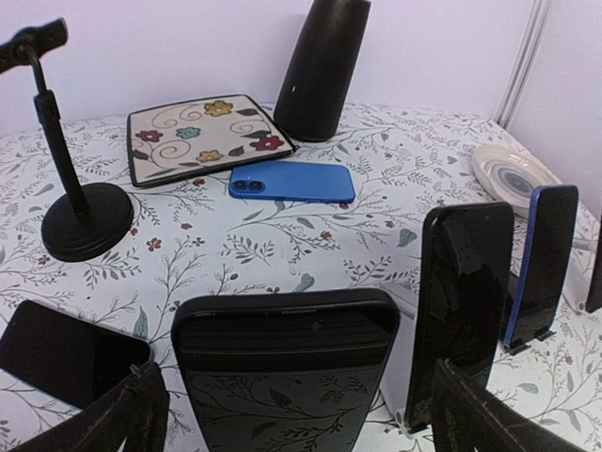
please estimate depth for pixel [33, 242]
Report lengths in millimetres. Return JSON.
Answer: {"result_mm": 273}
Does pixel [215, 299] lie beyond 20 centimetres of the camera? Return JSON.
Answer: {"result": false}
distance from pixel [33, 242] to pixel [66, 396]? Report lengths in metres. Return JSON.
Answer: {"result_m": 0.193}
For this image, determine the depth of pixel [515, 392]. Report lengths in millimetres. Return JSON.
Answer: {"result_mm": 209}
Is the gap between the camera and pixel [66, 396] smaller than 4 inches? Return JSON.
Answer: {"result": false}
